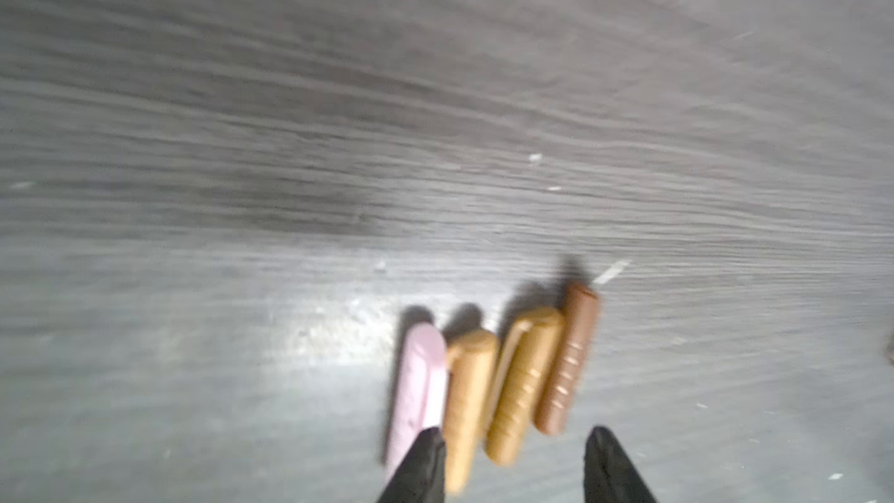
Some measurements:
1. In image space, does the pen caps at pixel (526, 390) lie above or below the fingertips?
In the picture, the pen caps at pixel (526, 390) is above the fingertips.
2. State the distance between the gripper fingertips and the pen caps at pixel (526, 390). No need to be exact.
I'd put it at 0.06 metres.
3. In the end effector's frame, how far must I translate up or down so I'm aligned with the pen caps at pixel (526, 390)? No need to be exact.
Shift 0.03 metres down.
